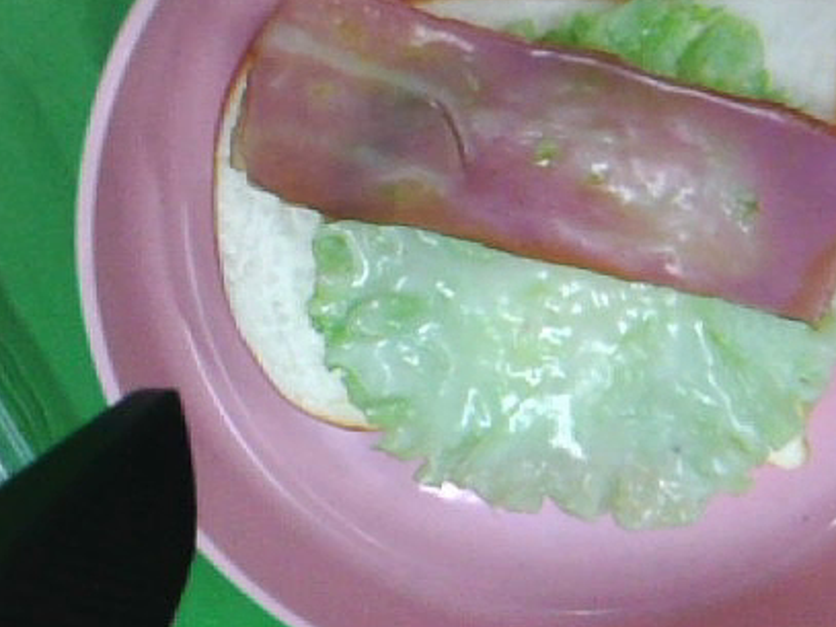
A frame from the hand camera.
Query: Which way should the end effector shift to line up with the bacon strip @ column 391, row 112, left or right? Tell me briefly.
Result: Left, that's it.
Query: In the wrist camera image, what side-to-side and up-down translation aligns the tool tip with the white bread slice @ column 806, row 17? Answer in a sentence.
Result: Slide 5.9 cm right and 3.2 cm up.
Query: Tell me how far into the scene the white bread slice @ column 806, row 17 sits, measured from the camera. Tell me briefly.
Result: Depth: 20.5 cm.
Query: how far away is the bacon strip from the camera in this shot
Tell me briefly.
Result: Approximately 19.9 cm.
